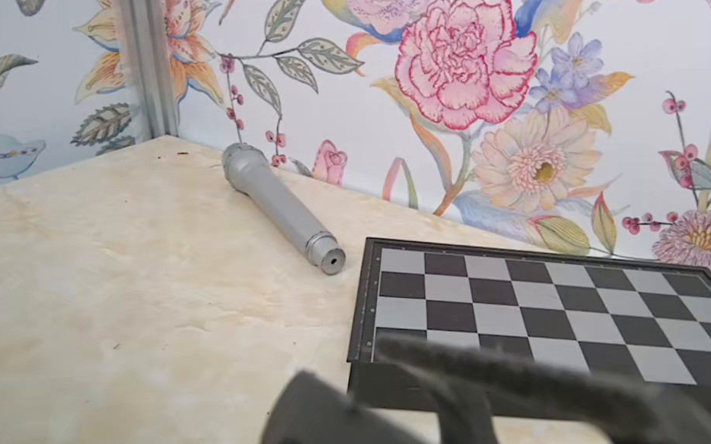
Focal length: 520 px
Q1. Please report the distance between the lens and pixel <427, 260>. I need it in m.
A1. 0.440 meters from the camera.

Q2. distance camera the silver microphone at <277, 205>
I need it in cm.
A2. It's about 53.7 centimeters away.

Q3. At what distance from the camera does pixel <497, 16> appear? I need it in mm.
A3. The depth is 529 millimeters.

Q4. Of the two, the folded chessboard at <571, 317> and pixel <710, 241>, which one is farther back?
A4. My answer is pixel <710, 241>.

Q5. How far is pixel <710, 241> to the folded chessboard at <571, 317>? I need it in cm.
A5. approx 23.3 centimeters

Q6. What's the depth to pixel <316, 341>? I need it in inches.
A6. Its depth is about 15.9 inches.

